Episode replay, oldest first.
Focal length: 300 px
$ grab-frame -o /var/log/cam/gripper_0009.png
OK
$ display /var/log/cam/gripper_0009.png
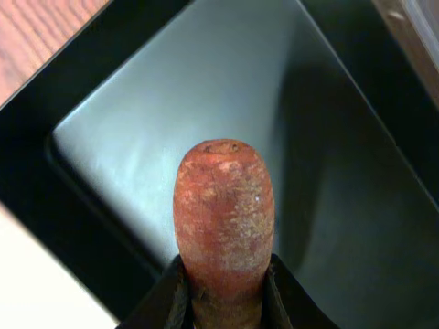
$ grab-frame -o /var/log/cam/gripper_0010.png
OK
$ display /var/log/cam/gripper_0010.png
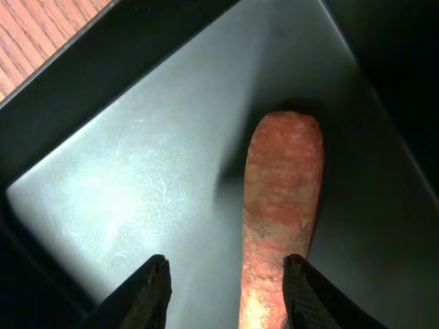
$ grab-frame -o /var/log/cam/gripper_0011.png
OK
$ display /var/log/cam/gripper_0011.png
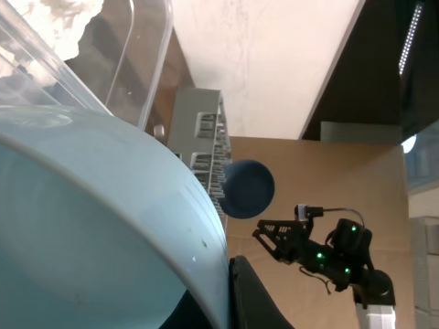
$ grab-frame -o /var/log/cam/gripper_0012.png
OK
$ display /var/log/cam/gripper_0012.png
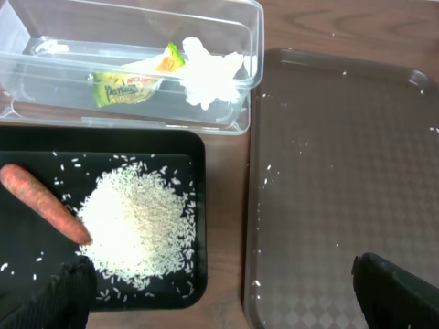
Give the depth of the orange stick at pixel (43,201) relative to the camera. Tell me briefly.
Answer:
The depth is 30.5 cm.
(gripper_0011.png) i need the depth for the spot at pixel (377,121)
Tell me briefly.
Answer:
It's roughly 115.4 cm from the lens.
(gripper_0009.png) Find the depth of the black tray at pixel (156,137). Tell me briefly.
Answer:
I'd estimate 17.4 cm.
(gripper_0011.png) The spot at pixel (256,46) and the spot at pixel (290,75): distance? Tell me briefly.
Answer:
I'd say 15.2 cm.
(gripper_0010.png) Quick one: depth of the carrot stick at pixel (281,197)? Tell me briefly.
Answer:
9.8 cm.
